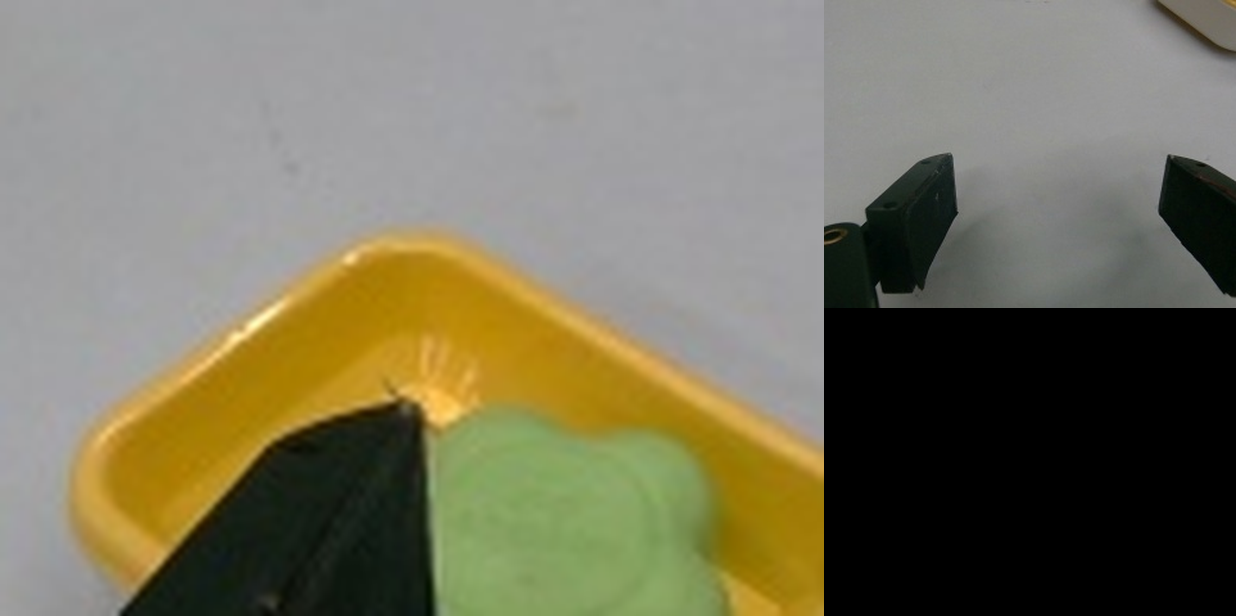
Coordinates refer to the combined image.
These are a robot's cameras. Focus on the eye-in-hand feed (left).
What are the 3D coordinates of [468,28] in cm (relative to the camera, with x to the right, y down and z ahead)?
(1.8, -7.8, 39.9)

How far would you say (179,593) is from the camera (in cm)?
7.7

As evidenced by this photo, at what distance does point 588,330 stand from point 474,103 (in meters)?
0.129

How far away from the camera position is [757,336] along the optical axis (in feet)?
0.986

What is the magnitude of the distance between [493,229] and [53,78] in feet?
0.444

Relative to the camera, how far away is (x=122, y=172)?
368 mm

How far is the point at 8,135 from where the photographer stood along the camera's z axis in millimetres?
384

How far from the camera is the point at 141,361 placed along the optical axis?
0.318 m

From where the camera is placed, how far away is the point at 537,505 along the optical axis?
21.7 centimetres

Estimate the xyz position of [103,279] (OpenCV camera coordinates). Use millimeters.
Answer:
(-68, -5, 340)

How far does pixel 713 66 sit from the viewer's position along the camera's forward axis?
375 millimetres

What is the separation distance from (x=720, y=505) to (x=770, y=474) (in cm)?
1.4

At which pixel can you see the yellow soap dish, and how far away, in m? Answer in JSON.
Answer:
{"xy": [807, 537], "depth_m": 0.231}

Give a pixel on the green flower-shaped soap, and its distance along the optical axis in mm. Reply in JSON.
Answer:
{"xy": [582, 581], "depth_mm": 205}

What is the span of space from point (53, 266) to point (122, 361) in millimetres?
38

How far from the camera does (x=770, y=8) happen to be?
392mm
